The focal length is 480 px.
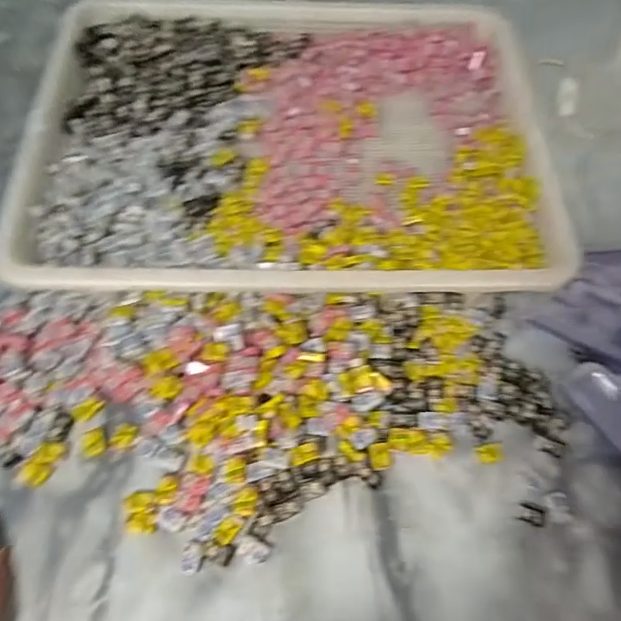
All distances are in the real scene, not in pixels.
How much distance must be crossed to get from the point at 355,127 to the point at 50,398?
1.669 ft

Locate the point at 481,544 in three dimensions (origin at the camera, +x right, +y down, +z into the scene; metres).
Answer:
(0.165, 0.226, 0.442)

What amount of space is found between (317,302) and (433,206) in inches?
7.88

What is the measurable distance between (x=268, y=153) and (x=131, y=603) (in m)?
0.55

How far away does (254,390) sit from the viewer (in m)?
0.50

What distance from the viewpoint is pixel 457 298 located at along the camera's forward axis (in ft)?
1.89

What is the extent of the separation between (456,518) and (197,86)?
2.126ft

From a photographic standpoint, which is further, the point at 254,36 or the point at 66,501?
the point at 254,36

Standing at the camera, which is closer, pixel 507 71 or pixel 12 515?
pixel 12 515

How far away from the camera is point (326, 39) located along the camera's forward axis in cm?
75.9

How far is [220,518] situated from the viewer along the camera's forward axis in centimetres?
45.0

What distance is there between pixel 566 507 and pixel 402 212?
0.38 metres

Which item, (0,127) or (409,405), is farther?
(0,127)

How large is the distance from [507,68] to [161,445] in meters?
0.71

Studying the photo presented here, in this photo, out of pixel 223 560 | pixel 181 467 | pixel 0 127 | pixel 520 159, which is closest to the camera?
pixel 223 560

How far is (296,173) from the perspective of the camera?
650 mm

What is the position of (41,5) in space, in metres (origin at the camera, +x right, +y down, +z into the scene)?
(-0.451, -0.507, 0.874)

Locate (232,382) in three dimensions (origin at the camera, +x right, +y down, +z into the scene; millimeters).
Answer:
(-81, 76, 496)

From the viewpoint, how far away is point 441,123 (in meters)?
0.70

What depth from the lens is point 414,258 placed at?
0.56 meters

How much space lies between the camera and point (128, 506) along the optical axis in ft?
1.49

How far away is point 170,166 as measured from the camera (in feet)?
2.00

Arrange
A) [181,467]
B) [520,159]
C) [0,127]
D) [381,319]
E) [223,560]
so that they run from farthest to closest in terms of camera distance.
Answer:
[0,127], [520,159], [381,319], [181,467], [223,560]
